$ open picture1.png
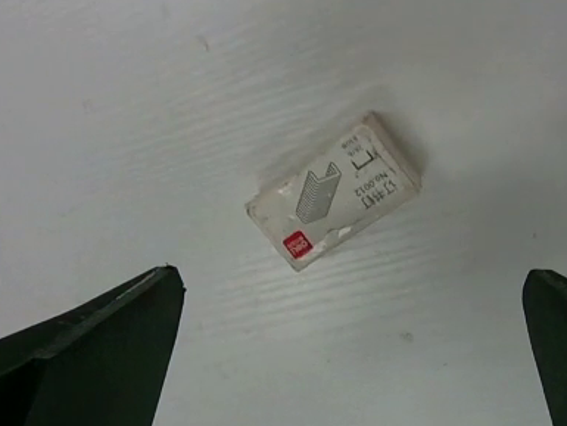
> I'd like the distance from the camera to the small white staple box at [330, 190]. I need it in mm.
191
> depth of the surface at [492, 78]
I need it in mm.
177
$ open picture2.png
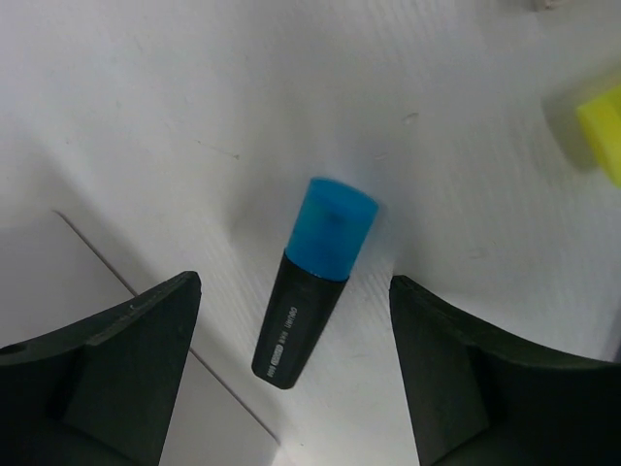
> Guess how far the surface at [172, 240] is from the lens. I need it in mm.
178
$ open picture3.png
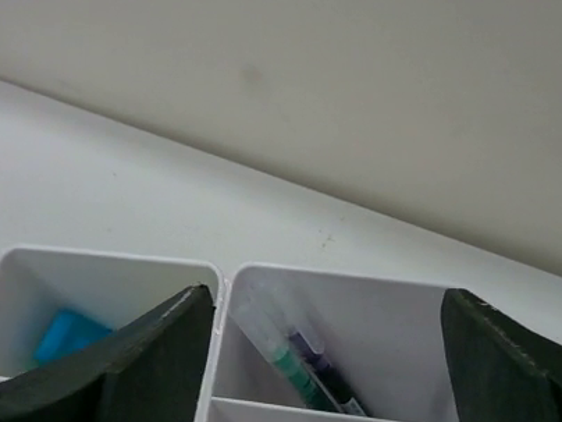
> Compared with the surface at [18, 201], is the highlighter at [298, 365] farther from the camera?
No.
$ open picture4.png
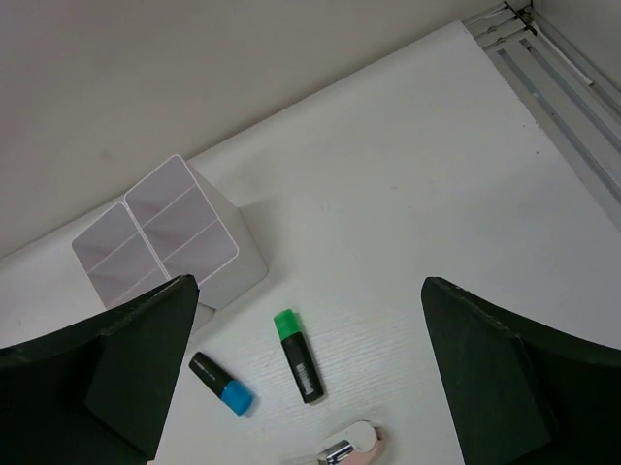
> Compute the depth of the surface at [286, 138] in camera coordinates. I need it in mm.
609
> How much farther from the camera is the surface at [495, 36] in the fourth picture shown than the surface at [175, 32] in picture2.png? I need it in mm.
401
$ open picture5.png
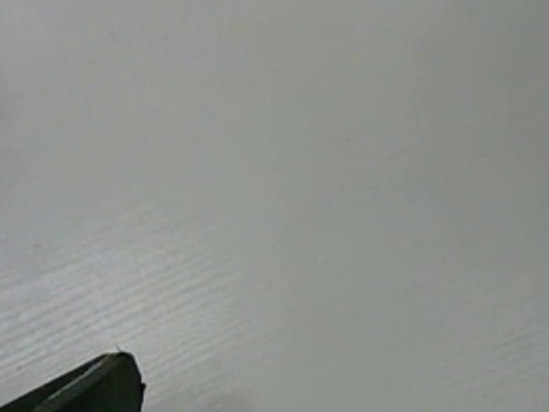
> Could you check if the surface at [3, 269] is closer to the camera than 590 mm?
Yes.
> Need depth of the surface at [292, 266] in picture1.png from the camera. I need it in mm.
205
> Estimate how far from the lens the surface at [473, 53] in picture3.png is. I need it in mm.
297
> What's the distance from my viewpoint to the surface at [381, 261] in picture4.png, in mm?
443
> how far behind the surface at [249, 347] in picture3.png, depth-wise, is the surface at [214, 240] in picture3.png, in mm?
189
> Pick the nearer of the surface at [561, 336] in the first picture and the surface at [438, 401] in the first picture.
surface at [561, 336] in the first picture
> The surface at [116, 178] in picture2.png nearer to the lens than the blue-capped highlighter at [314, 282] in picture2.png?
No.
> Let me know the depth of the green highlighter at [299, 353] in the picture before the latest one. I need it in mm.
419
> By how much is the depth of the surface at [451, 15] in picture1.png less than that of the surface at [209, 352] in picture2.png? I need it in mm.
28
